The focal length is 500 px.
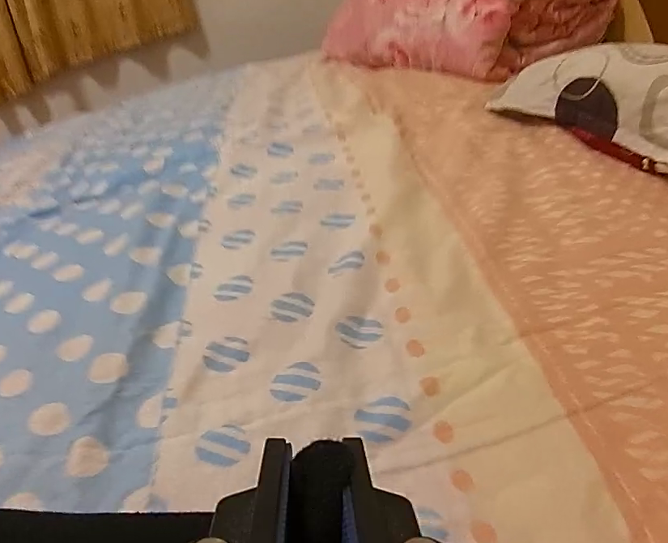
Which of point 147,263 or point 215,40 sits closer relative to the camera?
point 147,263

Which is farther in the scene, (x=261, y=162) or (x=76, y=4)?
(x=76, y=4)

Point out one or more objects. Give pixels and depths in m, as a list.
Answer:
- folded pink quilt [465,2]: 0.734 m

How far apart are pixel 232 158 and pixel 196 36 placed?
1589 mm

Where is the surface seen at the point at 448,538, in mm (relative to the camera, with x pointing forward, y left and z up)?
(193, -52, -116)

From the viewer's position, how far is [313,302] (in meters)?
0.34

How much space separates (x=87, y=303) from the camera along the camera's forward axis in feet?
1.28

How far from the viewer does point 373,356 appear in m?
0.29

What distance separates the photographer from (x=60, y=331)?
364mm

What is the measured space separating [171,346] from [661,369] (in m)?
0.32

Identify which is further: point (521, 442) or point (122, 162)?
point (122, 162)

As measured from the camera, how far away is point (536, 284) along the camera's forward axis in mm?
325

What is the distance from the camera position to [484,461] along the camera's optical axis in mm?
224

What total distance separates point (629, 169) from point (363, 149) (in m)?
0.29

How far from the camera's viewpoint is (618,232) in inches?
13.87

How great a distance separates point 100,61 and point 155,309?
193.1cm

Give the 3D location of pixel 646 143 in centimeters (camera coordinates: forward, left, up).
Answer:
(41.4, -31.1, 13.5)

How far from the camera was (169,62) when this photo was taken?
1900 millimetres
